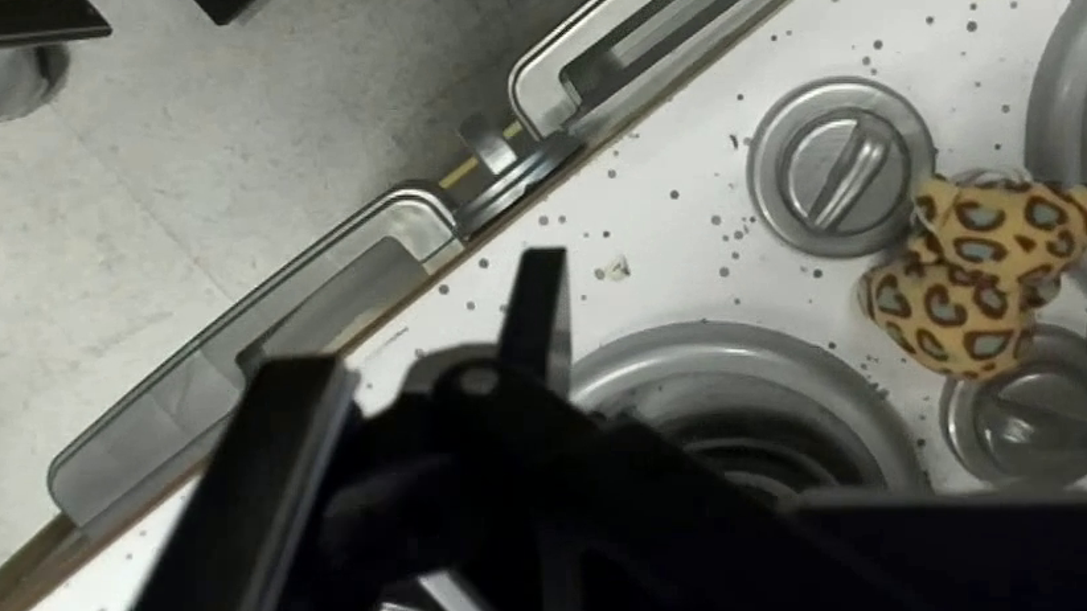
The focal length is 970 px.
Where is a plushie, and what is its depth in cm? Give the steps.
Position in the image: (969, 275)
Edge pixels: (911, 357), (1031, 181)
Size in the image = √((1031 − 911)² + (357 − 181)²) = 213 px
Real size ≈ 5.7 cm
Distance = focal length × real size / size in the image = 970 × 5.7 / 213 = 26.0 cm
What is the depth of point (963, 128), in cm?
28.0
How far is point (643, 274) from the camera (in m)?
0.294
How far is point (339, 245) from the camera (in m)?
0.454
